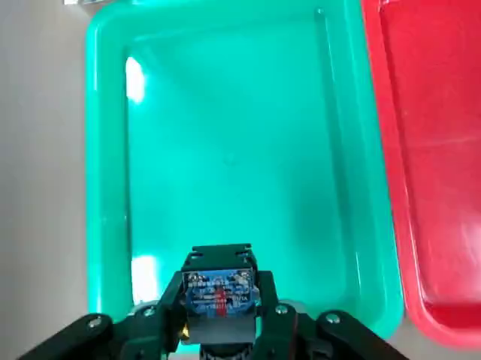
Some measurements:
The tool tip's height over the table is 4.7 in.
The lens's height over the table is 10.9 in.
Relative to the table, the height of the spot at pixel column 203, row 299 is 5.8 in.
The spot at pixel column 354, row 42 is 1.1 in above the table.
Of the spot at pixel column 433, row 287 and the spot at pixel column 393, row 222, the spot at pixel column 433, row 287 is lower.
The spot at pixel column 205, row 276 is 5.8 in above the table.
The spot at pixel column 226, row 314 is 5.7 in above the table.
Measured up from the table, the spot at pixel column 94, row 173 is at 1.0 in.
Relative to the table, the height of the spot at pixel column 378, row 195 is 1.1 in.
